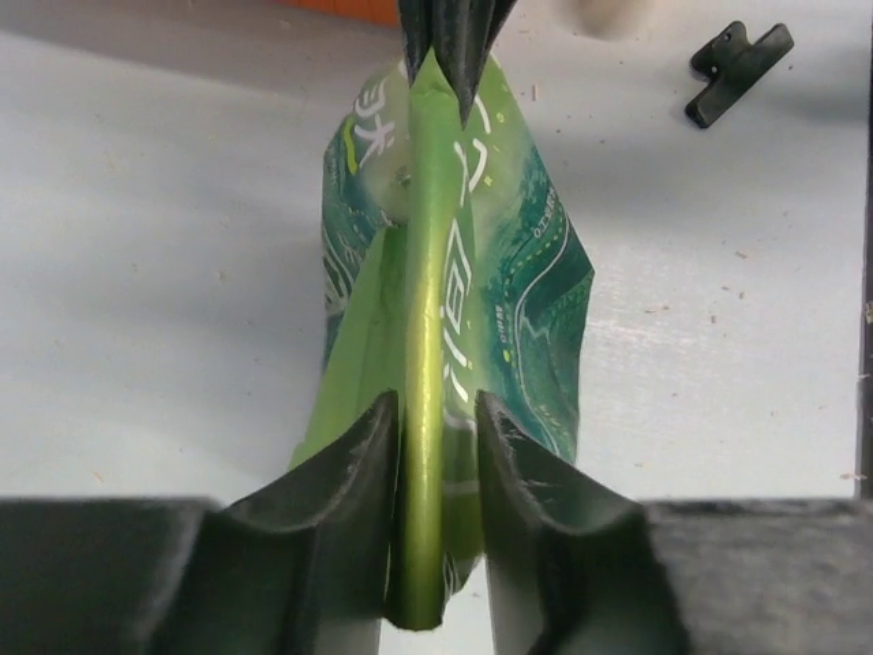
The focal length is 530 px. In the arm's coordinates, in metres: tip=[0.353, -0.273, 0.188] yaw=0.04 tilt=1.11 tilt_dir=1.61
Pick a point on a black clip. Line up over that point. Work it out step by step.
Black clip: pixel (729, 60)
Where the gripper would land: (434, 395)
Offset right in the picture ≈ 0.207 m
Offset up in the picture ≈ 0.253 m
Picture right, in the arm's axes = (cos(yaw), sin(yaw)) = (cos(0.04), sin(0.04)) = (0.999, 0.040)
Picture up, in the arm's axes = (-sin(yaw), cos(yaw)) = (-0.040, 0.999)
Move = offset right * picture right + offset up * picture up = 0.207 * (0.999, 0.040) + 0.253 * (-0.040, 0.999) = (0.197, 0.261) m
Goal = tip + move = (0.353, -0.273) + (0.197, 0.261) = (0.550, -0.012) m
Length of the move = sqrt(0.197^2 + 0.261^2) = 0.327 m
Lined up to begin with (within 0.02 m)? 0.327 >= 0.02, so no
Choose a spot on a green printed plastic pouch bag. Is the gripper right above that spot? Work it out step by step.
Green printed plastic pouch bag: pixel (459, 273)
Where the gripper would land: (434, 395)
Offset right in the picture ≈ 0.007 m
Offset up in the picture ≈ 0.035 m
Picture right, in the arm's axes = (cos(yaw), sin(yaw)) = (cos(0.04), sin(0.04)) = (0.999, 0.040)
Picture up, in the arm's axes = (-sin(yaw), cos(yaw)) = (-0.040, 0.999)
Move = offset right * picture right + offset up * picture up = 0.007 * (0.999, 0.040) + 0.035 * (-0.040, 0.999) = (0.006, 0.035) m
Goal = tip + move = (0.353, -0.273) + (0.006, 0.035) = (0.359, -0.238) m
Length of the move = sqrt(0.006^2 + 0.035^2) = 0.036 m
Lined up (within 0.02 m)? 0.036 >= 0.02, so no
